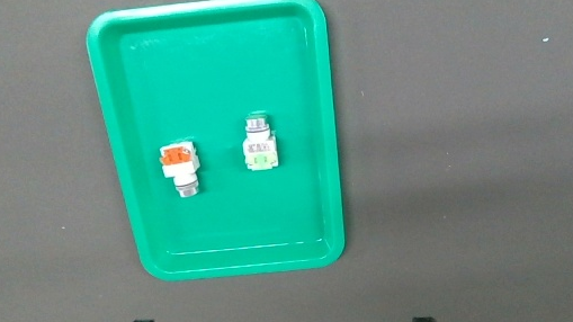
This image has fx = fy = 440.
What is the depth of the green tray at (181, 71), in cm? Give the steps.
Actual size ≈ 33.1 cm
Opposite edges: (203, 2), (232, 275)
Size in pixels = sqrt((232 - 203)^2 + (275 - 2)^2) = 275 px
Depth = focal length * actual size / size in pixels = 440 * 33.1 / 275 = 53.0 cm
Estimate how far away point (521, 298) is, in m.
0.62
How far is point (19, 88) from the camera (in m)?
0.52
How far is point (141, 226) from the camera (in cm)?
54.4
